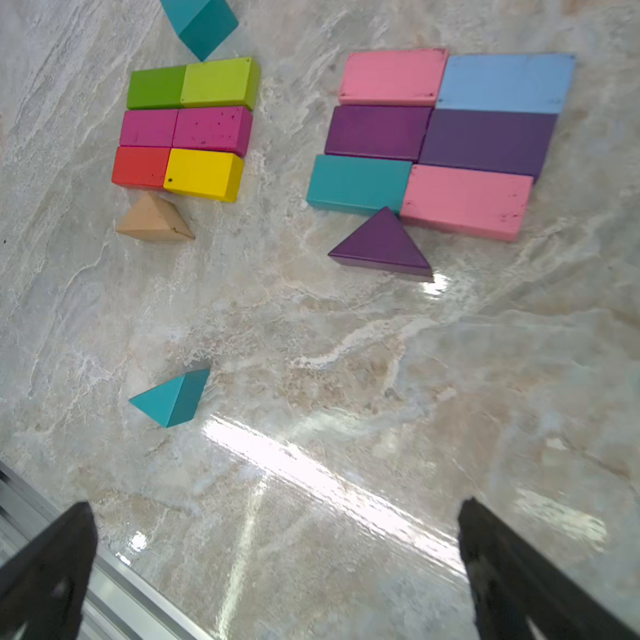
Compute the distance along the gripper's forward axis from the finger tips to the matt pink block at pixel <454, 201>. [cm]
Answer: 14.9
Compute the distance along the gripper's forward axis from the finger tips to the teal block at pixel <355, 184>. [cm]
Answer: 17.8
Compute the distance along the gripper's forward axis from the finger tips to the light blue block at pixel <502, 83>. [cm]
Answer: 17.0
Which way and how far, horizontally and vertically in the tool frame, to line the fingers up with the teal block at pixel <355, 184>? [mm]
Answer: right: 43; up: 50
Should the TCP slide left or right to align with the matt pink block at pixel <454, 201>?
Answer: right
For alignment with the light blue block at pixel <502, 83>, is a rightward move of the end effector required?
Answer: Yep
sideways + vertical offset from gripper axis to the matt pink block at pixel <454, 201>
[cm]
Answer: right: 9.4; up: 4.6
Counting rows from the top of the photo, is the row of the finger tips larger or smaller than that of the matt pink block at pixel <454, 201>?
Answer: Larger
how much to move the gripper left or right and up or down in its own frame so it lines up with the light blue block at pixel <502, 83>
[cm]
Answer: right: 11.8; up: 10.1
